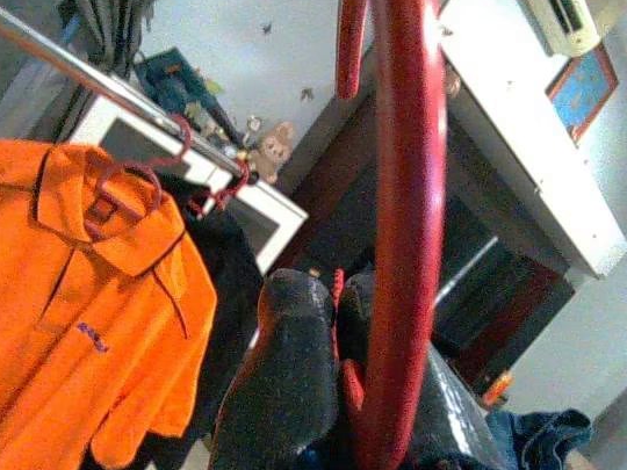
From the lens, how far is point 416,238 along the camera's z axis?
0.053 m

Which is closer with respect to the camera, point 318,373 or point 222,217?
point 318,373

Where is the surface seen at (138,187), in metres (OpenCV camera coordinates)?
(-0.222, -0.060, 0.586)

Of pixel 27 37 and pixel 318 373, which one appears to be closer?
pixel 318 373

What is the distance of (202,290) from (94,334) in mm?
148

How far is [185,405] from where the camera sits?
2.173ft

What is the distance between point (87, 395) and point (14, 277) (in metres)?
0.180

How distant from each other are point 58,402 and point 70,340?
0.084 m

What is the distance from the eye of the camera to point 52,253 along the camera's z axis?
550 millimetres

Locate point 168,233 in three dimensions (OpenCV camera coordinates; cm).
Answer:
(-18.6, -0.1, 59.2)

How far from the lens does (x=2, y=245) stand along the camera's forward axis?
524mm

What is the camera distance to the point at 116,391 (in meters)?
0.614

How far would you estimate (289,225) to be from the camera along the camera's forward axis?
1403mm

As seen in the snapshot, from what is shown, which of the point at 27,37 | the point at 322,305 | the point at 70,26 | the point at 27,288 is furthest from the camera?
the point at 70,26

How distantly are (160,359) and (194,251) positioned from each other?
0.520ft

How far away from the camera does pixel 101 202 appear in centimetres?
56.3

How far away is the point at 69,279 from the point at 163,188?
0.612 feet

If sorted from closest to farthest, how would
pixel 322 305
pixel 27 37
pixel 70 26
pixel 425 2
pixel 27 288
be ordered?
pixel 425 2, pixel 322 305, pixel 27 37, pixel 27 288, pixel 70 26

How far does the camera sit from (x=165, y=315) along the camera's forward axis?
61.8cm

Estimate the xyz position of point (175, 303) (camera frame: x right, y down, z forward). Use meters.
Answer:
(-0.185, 0.092, 0.617)

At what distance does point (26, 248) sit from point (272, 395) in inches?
22.78

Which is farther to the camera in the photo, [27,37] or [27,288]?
[27,288]

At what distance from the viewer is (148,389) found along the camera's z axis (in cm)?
62.8
